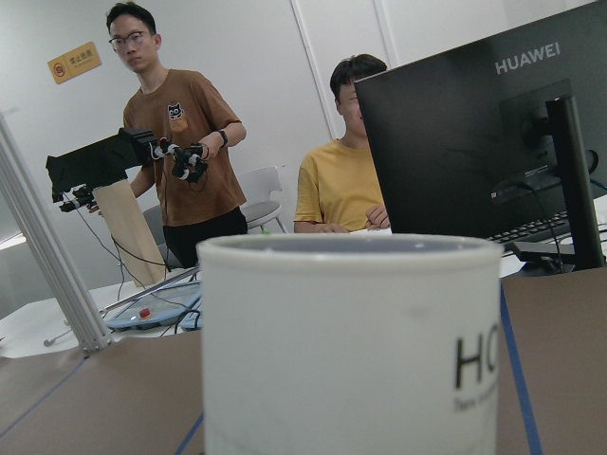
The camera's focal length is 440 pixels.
Camera-to-spot at column 262, row 24 range in feet? Roughly is fine. Answer in JSON.

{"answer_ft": 8}

The spot at column 156, row 118 — depth in feet? Roughly is fine. Answer in JSON.

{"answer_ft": 7}

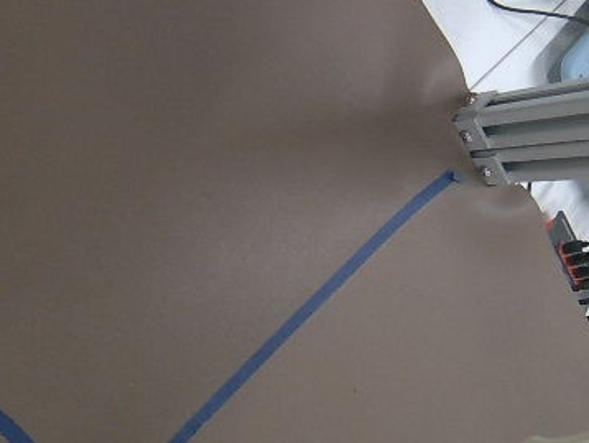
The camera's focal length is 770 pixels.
The spot at column 500, row 157 — depth in feet? Roughly is fine. Answer in JSON.

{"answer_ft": 2}

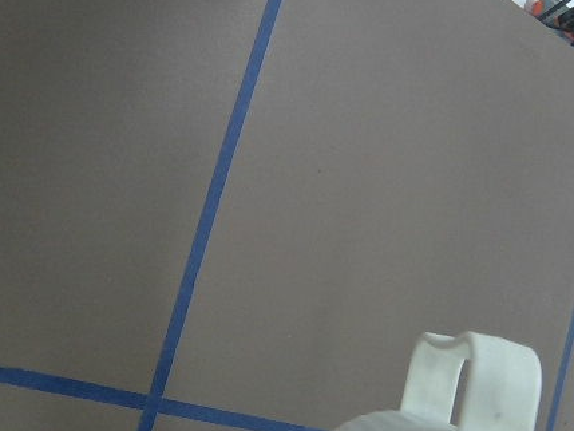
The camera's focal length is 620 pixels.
The spot at column 555, row 238 — depth in feet? Roughly is fine. Answer in JSON.

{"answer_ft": 2}

